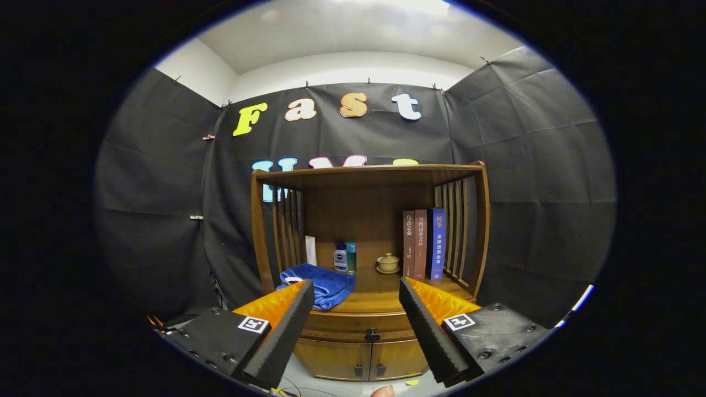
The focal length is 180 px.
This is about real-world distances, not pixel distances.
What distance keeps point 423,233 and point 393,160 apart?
70.2 cm

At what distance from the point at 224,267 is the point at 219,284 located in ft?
0.623

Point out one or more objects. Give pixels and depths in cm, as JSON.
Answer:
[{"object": "folded blue towel", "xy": [325, 284], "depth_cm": 42.8}, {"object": "wooden cabinet", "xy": [368, 242], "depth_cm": 70.1}, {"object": "bench", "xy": [380, 292], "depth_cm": 47.1}]

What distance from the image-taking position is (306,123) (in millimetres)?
1099

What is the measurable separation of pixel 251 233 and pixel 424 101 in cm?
168.5

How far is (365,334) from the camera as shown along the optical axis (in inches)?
13.80

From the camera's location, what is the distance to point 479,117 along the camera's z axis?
0.824m

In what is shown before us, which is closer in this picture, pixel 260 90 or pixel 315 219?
pixel 315 219

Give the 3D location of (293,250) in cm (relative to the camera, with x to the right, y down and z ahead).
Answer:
(-22.0, 17.5, 57.9)

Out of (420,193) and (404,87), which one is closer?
(420,193)

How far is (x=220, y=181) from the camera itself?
1025 mm

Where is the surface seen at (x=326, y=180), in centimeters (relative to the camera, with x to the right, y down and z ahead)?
(-8.2, -7.8, 46.9)

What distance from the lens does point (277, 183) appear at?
460mm

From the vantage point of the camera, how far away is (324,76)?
1.176 meters

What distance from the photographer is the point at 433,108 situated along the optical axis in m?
1.116

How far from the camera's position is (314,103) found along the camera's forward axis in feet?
3.658

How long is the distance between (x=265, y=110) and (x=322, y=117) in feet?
1.652

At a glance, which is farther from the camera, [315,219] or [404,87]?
[404,87]
